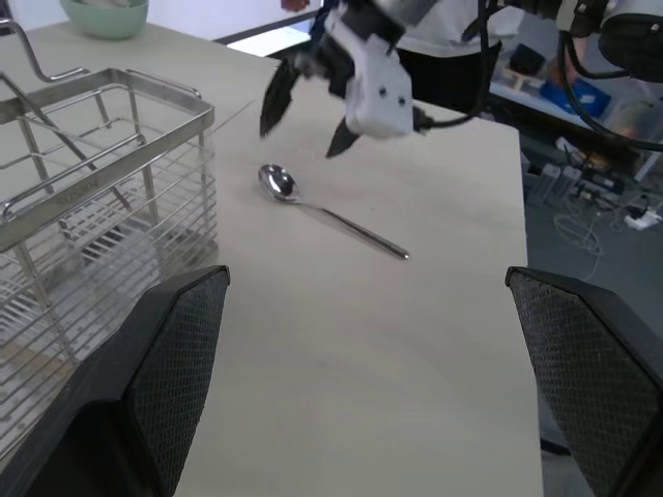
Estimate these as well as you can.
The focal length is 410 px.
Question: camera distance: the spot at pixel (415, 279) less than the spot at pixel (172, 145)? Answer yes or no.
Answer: No.

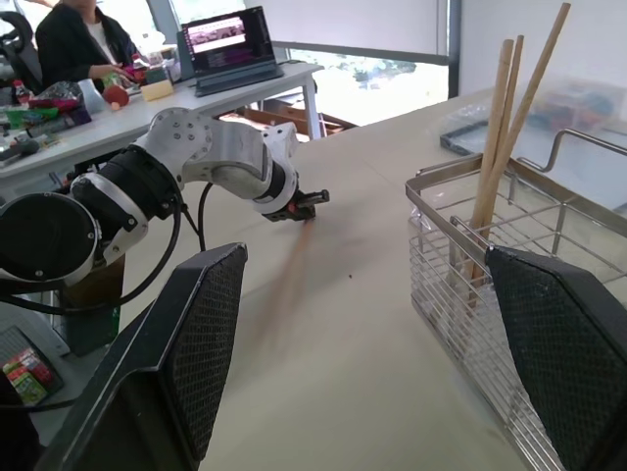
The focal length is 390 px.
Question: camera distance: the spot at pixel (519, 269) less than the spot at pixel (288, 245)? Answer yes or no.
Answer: Yes.

